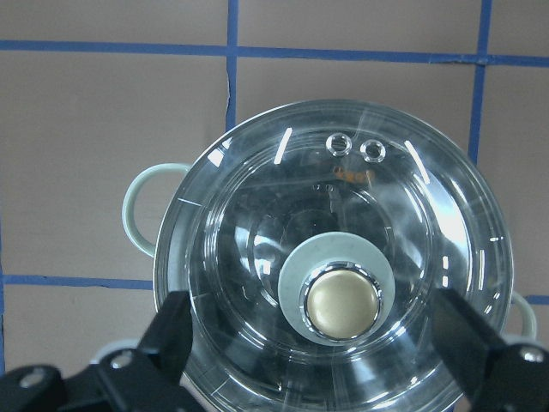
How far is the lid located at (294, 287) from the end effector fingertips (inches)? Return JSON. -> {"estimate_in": 2.8}
